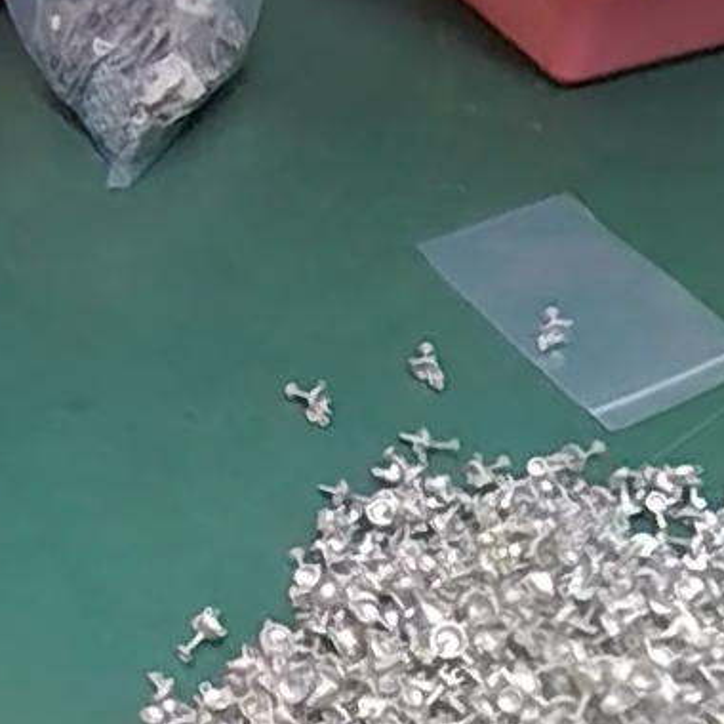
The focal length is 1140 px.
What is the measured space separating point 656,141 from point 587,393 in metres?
0.177

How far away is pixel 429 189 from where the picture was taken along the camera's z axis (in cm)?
50.8

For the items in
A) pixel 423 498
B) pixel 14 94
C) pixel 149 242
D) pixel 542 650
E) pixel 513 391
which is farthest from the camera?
pixel 14 94

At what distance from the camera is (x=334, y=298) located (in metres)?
0.459

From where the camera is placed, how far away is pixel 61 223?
1.557 ft

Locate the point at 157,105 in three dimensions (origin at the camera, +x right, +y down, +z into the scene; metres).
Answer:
(-0.090, -0.111, 0.503)

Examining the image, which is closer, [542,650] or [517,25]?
[542,650]

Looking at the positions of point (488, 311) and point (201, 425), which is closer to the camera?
point (201, 425)

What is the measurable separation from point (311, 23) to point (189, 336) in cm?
20.0

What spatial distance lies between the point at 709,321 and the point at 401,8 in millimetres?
245

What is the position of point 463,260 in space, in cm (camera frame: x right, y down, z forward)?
(4.1, -4.1, 47.7)

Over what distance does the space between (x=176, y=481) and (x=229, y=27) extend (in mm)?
249

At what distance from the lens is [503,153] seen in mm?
532

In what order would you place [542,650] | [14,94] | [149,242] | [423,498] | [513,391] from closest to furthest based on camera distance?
[542,650] → [423,498] → [513,391] → [149,242] → [14,94]

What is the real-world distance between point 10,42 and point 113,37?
0.094 metres

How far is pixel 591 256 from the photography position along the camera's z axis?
486 mm

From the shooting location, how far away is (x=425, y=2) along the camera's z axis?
62.3 centimetres

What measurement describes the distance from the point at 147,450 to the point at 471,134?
238 mm

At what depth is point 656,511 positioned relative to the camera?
0.380 m

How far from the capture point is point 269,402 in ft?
1.347

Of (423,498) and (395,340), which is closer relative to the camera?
(423,498)

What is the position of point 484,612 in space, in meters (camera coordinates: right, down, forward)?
(0.030, 0.062, 0.284)

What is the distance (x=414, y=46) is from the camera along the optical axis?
584 mm
